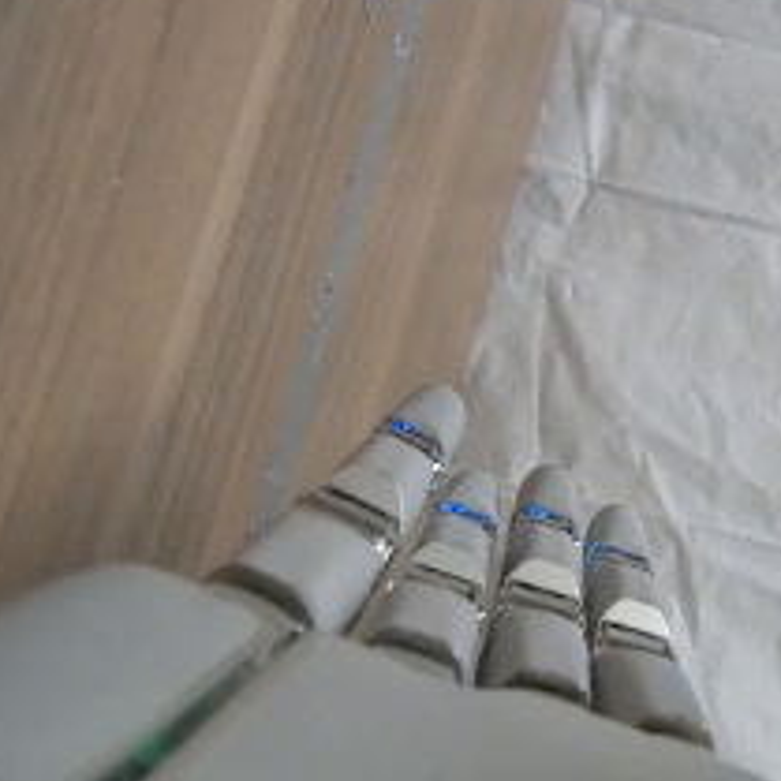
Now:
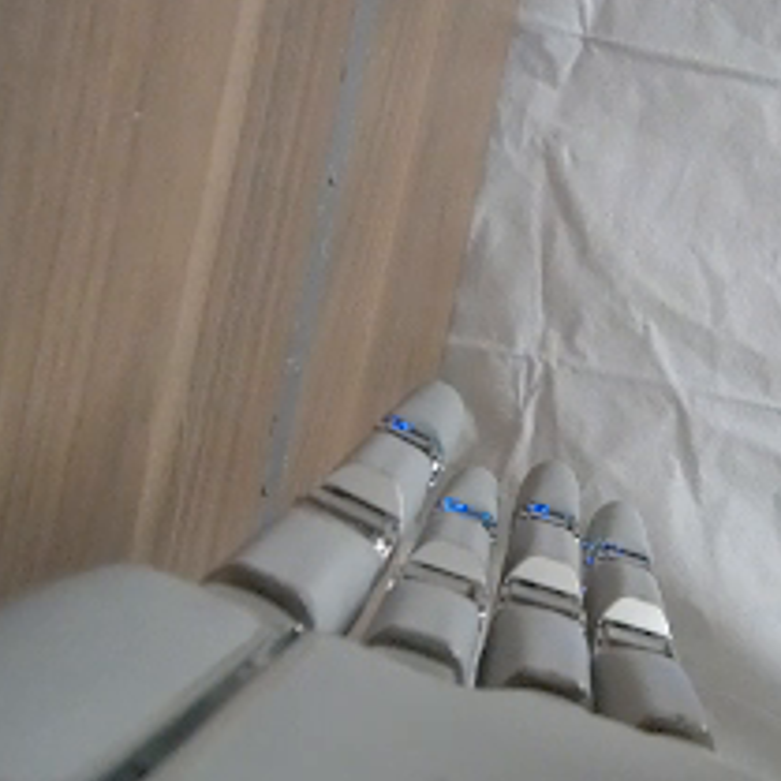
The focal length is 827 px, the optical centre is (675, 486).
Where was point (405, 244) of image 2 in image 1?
[402, 365]
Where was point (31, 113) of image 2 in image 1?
out of view
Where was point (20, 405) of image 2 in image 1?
out of view
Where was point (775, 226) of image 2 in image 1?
[776, 363]
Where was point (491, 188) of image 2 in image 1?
[491, 320]
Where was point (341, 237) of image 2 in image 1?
[336, 348]
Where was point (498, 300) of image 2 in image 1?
[494, 430]
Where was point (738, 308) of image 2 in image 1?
[739, 443]
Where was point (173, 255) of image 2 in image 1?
[145, 340]
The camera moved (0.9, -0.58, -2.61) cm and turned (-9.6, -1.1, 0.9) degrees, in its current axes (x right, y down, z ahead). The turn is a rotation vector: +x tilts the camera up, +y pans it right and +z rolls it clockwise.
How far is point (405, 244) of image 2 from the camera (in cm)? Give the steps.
Same point in image 1: (402, 365)
Lens distortion: small, but non-square pixels can throw off triangulation
Depth by eye ≈ 40.8 cm
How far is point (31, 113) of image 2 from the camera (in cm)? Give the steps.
Same point in image 1: out of view, so can't triangulate
Depth by eye ≈ 15.1 cm
